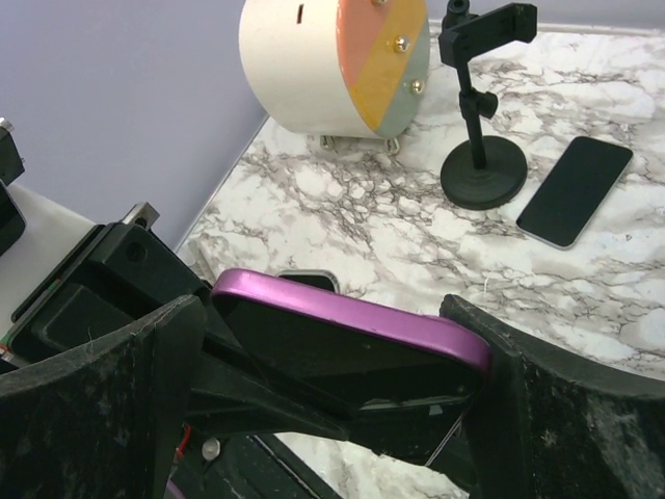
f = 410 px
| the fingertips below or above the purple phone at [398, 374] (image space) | above |
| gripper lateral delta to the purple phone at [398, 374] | right by 22 mm |
